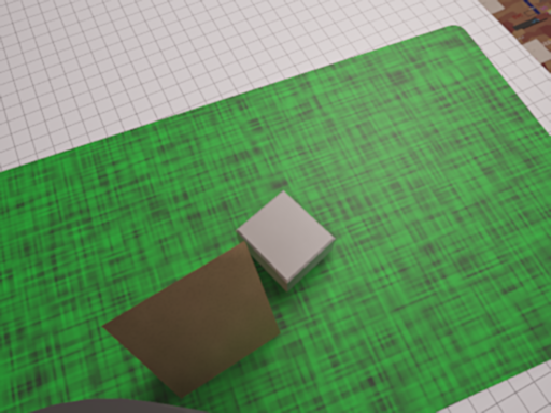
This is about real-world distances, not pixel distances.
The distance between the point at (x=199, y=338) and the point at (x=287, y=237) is 3.0 inches.
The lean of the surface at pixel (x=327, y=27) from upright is 90°.
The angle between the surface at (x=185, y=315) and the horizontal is 74°.
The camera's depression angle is 64°.
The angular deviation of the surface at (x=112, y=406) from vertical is 90°.
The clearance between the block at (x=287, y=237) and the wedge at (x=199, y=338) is 0.6 inches.
